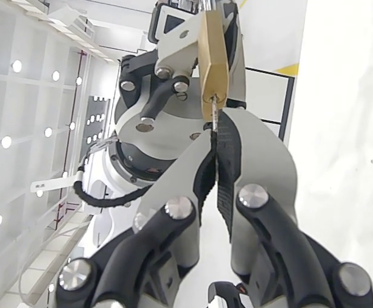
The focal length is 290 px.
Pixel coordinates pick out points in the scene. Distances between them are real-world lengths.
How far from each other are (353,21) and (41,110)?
6691mm

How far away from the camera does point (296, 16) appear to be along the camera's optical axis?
2.15 m

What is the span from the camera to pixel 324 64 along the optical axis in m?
0.38

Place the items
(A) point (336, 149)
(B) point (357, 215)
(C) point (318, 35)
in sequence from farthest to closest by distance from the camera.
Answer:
(C) point (318, 35) > (A) point (336, 149) > (B) point (357, 215)

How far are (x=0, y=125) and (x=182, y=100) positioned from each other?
19.426 feet

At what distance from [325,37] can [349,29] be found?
56mm

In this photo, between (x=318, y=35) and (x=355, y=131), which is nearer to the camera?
(x=355, y=131)

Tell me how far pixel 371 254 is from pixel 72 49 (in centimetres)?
737.9

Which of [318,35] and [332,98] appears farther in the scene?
[318,35]

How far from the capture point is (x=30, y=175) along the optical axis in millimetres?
6127

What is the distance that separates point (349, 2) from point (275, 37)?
2.50m

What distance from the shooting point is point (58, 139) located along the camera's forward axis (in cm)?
690.0

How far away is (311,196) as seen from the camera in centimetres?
39.7

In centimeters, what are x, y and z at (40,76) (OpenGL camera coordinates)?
(-295.6, 160.3, -587.5)

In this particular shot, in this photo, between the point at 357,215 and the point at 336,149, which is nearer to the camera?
the point at 357,215

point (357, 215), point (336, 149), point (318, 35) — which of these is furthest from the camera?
point (318, 35)

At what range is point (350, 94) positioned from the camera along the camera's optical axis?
0.32m

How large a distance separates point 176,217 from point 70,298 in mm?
33

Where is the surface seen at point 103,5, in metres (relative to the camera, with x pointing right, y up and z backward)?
(-1.511, 2.751, -5.140)

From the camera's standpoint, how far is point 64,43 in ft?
20.84

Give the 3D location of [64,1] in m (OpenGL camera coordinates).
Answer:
(-2.221, 2.796, -5.080)

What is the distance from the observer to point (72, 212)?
283.04 inches

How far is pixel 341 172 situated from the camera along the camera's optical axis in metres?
0.33
